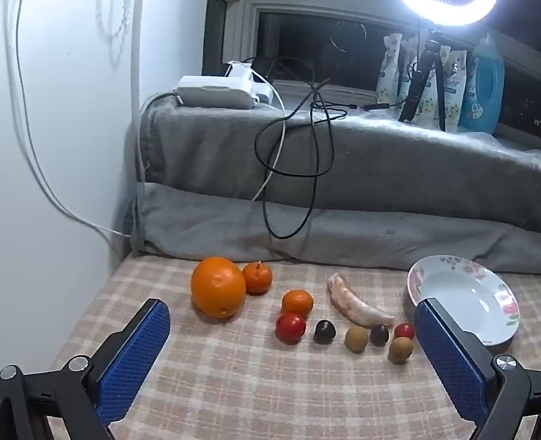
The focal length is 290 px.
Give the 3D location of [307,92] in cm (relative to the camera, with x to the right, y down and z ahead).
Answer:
(13.2, -47.4, 100.9)

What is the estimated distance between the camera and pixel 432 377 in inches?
9.79

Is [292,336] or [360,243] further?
[360,243]

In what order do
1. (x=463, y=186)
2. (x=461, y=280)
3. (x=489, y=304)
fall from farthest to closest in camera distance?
(x=463, y=186) → (x=461, y=280) → (x=489, y=304)

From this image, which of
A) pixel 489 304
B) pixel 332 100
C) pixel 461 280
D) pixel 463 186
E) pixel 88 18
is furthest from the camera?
pixel 332 100

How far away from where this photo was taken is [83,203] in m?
0.32

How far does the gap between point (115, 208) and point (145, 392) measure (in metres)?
0.27

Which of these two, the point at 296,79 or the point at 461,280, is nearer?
the point at 461,280

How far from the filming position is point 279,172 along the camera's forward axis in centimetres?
41.4

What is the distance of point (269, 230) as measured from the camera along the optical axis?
410 millimetres

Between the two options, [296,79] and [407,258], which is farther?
[296,79]

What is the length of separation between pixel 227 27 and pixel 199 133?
763 millimetres

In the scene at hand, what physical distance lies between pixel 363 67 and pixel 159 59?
86.3 centimetres

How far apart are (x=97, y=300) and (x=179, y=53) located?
0.47 metres

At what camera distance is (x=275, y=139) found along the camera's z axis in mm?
401

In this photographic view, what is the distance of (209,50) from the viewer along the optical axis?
85.2 centimetres

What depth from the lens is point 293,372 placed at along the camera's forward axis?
0.27 metres

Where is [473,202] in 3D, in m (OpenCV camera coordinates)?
(0.339, -0.028, 0.405)

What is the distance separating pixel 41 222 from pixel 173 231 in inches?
7.94

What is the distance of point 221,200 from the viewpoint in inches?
17.25

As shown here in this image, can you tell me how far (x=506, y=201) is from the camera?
15.47 inches

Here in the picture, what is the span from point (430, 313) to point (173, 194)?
1.340ft

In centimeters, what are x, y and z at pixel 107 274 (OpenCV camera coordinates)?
(-24.3, 8.0, 38.1)
